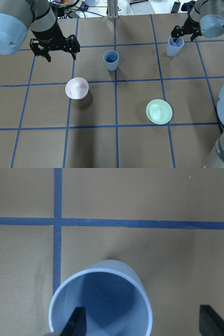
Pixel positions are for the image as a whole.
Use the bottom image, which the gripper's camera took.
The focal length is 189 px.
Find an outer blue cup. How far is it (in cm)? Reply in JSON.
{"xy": [101, 303], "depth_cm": 22.7}
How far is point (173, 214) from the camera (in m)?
0.238
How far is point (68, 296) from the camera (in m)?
0.172
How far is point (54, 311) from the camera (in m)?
0.147
